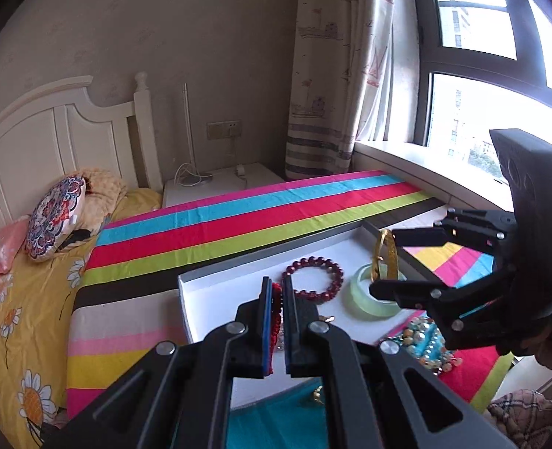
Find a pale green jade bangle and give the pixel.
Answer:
(372, 302)

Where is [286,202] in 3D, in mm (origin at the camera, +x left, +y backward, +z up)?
(-21, -478, 47)

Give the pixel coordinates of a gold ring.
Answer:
(317,395)

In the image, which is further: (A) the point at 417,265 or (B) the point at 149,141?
(B) the point at 149,141

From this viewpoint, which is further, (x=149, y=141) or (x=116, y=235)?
(x=149, y=141)

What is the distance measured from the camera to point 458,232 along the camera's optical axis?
0.470 ft

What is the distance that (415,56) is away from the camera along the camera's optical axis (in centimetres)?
66.9

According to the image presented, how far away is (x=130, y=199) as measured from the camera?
84.1cm

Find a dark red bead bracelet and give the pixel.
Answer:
(312, 280)

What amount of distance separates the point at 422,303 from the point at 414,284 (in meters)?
0.015

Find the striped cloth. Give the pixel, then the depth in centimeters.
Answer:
(241, 221), 41.5 centimeters

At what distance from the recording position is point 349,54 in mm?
635

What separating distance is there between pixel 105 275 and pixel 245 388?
0.282 m

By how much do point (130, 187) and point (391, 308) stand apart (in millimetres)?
1148

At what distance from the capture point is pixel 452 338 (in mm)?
82

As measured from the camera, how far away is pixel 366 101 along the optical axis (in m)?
0.673

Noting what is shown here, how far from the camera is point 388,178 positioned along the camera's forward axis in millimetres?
617

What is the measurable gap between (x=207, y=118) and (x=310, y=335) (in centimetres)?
111.4

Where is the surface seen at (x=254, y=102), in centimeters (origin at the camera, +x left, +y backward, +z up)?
(10.9, -102.9, 61.4)

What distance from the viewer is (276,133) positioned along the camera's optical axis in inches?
45.88

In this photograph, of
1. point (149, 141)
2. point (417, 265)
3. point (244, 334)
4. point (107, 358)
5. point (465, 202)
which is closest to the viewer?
point (244, 334)
